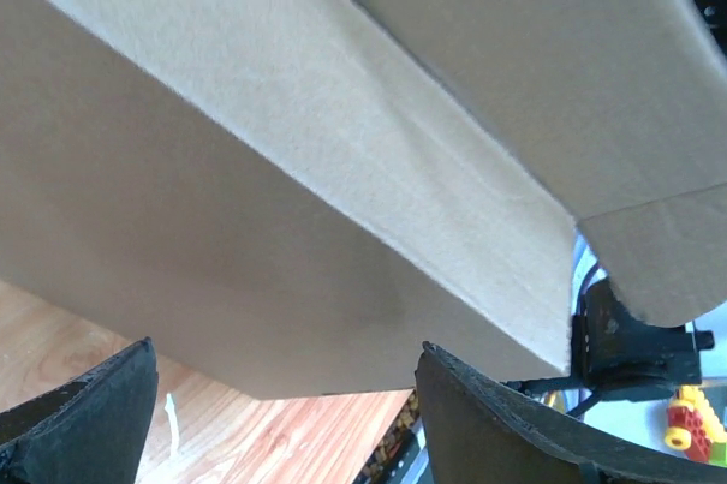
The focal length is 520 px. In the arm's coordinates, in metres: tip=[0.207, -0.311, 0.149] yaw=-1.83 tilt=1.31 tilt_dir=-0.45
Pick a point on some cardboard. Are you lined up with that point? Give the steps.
Cardboard: at (206, 167)
Going straight down, the gripper lands at: (124, 409)
Offset right in the image ≈ -0.041 m, after correcting for the viewing angle (in raw pixels, the point is right of the landing spot)
Offset up in the image ≈ 0.033 m
Image right, in the arm's axes = (cos(yaw), sin(yaw)) = (cos(-1.83), sin(-1.83)) = (-0.256, -0.967)
Image up, in the arm's axes = (-sin(yaw), cos(yaw)) = (0.967, -0.256)
Move = offset right * image right + offset up * image up = -0.041 * (-0.256, -0.967) + 0.033 * (0.967, -0.256) = (0.042, 0.031) m
Goal = tip + move = (0.207, -0.311) + (0.042, 0.031) = (0.249, -0.280) m
Length of the move = sqrt(0.042^2 + 0.031^2) = 0.052 m
Lined up (within 0.02 m)? 0.052 >= 0.02, so no
